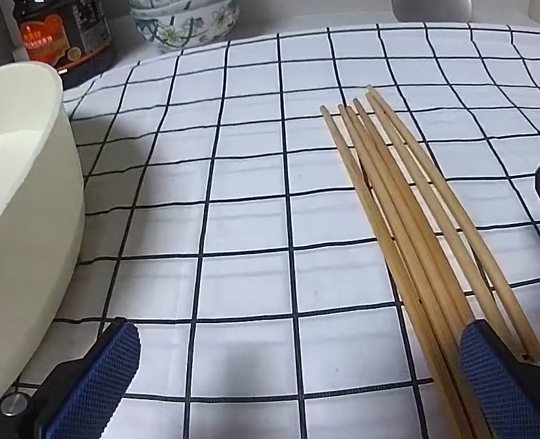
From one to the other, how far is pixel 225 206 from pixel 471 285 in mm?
141

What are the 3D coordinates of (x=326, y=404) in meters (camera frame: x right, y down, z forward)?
(0.021, 0.075, 0.148)

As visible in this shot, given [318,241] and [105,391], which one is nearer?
[105,391]

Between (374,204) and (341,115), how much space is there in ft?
0.294

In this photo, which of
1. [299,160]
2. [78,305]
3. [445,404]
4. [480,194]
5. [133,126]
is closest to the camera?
[445,404]

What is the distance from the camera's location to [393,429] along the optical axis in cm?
13.6

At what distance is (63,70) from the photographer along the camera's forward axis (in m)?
0.363

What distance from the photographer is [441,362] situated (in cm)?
15.0

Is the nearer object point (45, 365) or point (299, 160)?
point (45, 365)

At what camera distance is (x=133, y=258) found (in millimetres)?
210

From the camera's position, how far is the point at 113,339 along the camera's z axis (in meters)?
0.098

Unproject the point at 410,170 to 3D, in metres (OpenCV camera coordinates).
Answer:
(0.085, -0.029, 0.229)

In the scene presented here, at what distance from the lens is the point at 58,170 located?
17.2cm

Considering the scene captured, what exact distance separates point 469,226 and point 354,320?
8.3cm

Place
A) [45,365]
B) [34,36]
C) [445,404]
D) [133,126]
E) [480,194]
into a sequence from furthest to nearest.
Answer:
1. [34,36]
2. [133,126]
3. [480,194]
4. [45,365]
5. [445,404]

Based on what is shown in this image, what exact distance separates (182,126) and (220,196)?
0.284 feet

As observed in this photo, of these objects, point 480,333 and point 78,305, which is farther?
point 78,305

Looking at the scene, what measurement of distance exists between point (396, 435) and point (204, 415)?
0.077 meters

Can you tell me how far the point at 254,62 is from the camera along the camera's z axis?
0.330m

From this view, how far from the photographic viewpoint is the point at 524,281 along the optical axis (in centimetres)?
17.1

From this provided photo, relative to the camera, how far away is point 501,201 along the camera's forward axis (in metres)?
0.208

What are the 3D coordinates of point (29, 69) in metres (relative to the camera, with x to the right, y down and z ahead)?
(-0.173, -0.104, 0.232)

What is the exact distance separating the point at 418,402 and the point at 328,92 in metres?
0.237
